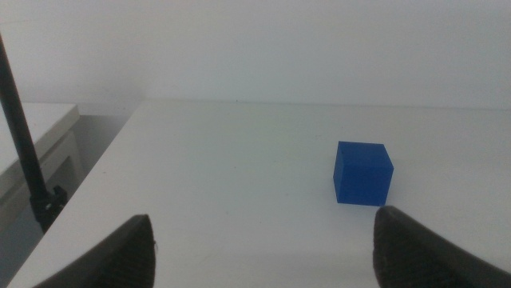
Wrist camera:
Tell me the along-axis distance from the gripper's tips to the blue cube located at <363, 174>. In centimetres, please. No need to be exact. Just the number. 23
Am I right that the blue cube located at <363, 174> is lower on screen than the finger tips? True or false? false
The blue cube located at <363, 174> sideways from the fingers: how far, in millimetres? right by 106
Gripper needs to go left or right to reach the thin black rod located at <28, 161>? left
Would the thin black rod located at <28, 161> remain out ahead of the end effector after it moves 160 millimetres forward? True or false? true
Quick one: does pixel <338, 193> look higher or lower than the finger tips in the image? higher
